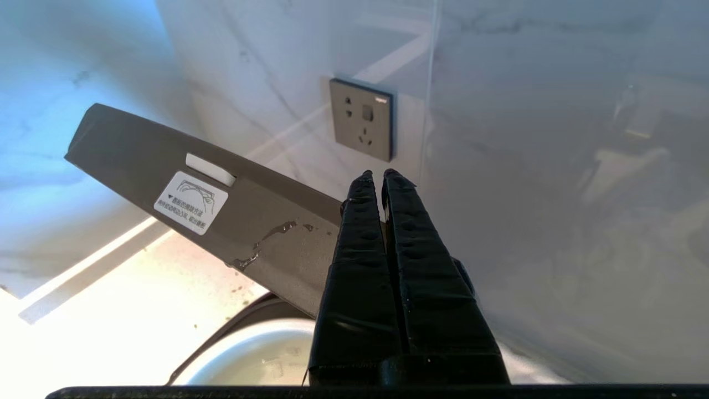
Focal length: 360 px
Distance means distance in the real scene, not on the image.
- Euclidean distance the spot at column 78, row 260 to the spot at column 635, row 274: 85.2 centimeters
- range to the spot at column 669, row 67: 23.5 centimeters
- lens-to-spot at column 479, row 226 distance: 42.3 centimeters
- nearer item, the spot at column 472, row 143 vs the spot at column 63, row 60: the spot at column 472, row 143
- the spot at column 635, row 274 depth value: 33.1 centimeters
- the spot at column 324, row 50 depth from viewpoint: 42.3 centimeters
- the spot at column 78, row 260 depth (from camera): 66.3 centimeters
